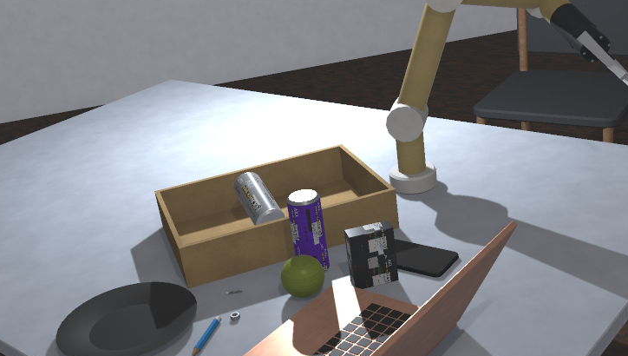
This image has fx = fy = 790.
point (386, 319) range from camera: 3.6 ft
front-most of the pencil seen at (206, 336), point (229, 201): The pencil seen at (206, 336)
far object the can seen at (256, 199) vs point (413, 309): The can seen at (256, 199)
